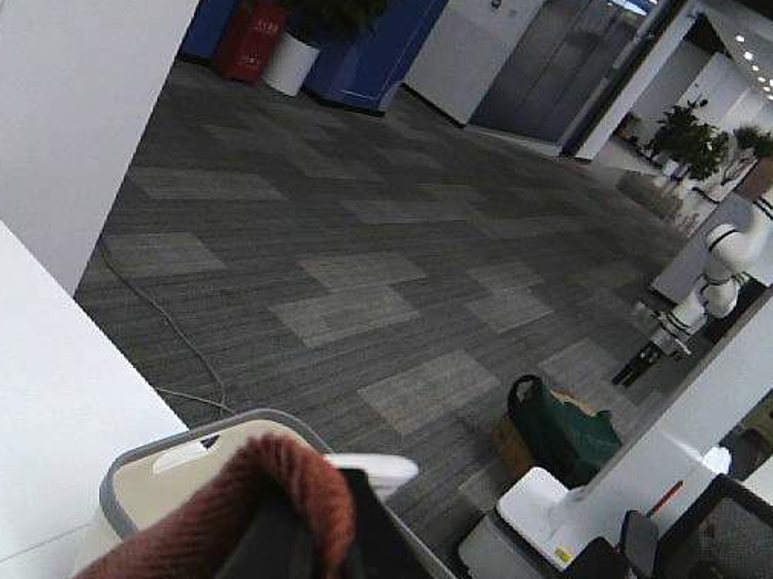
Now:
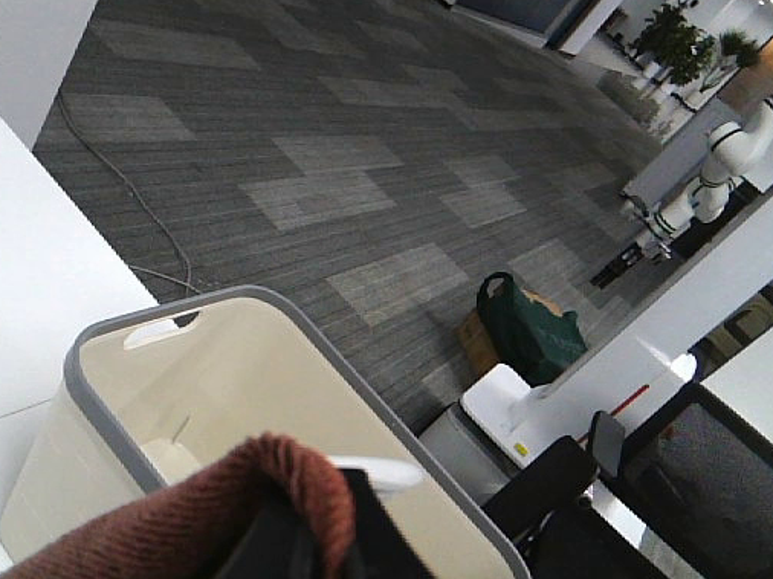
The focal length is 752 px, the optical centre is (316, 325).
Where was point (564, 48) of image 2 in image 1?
[579, 154]
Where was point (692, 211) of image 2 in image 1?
[703, 308]
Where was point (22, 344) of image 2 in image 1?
[63, 474]
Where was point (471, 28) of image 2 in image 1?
[485, 144]
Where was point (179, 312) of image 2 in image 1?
[202, 436]
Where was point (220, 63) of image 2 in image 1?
[247, 196]
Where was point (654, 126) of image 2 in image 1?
[679, 220]
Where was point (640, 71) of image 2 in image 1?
[659, 169]
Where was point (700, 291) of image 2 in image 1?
[721, 384]
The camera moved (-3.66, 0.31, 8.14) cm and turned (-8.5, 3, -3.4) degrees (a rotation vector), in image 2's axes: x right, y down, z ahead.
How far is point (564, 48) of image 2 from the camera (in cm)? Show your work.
Match in image 1: (579, 154)
Lens distortion: small
Without the rotation = (579, 154) rotated by (8.5, -3, 3.4) degrees = (559, 51)
Parallax in x = 559 − 564 = -5 px, too small to triangulate
Depth ≈ 752.1 cm
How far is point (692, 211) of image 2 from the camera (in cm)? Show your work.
Match in image 1: (703, 308)
Lens distortion: small
Without the rotation = (703, 308) rotated by (8.5, -3, 3.4) degrees = (662, 219)
Parallax in x = 662 − 692 = -30 px
Pixels from centre = 662 − 316 = 346 px
Depth = (focal length × move right − pixels from centre × move ahead) / parallax = (752 × (-3.66) − 346 × 8.14) / (-30) = (-2752.32 − 2816.44) / (-30) = -5568.76 / (-30) = 185.6 cm
